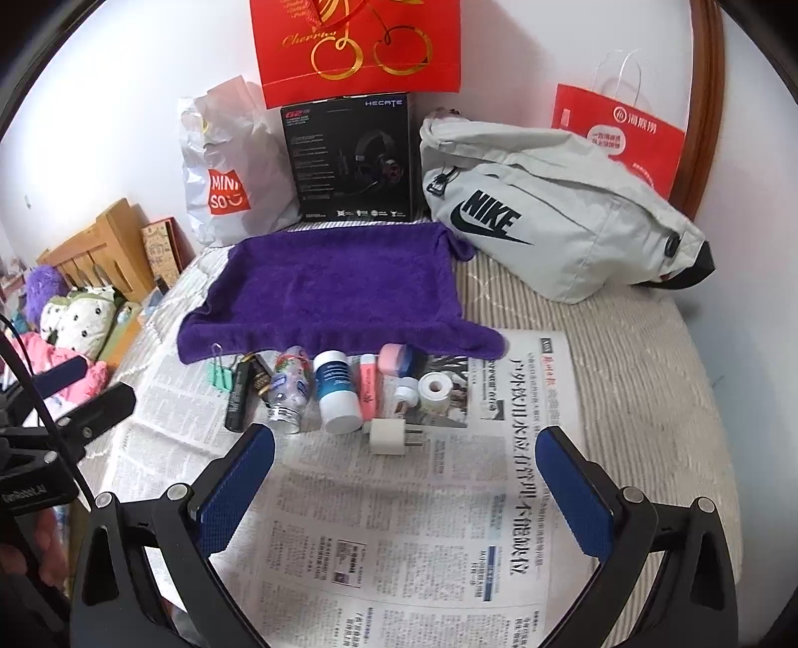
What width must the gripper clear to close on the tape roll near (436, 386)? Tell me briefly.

The tape roll near (436, 386) is approximately 0.028 meters in width.

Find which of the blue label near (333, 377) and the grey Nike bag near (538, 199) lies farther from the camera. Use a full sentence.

Seen from the camera, of the blue label near (333, 377) and the grey Nike bag near (538, 199) the further one is the grey Nike bag.

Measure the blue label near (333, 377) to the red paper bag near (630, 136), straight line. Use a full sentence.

The blue label near (333, 377) and the red paper bag near (630, 136) are 0.544 meters apart.

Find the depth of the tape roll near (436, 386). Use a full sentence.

The tape roll near (436, 386) is at a depth of 0.275 meters.

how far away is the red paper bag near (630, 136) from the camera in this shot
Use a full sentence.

By my estimate, the red paper bag near (630, 136) is 0.301 meters from the camera.

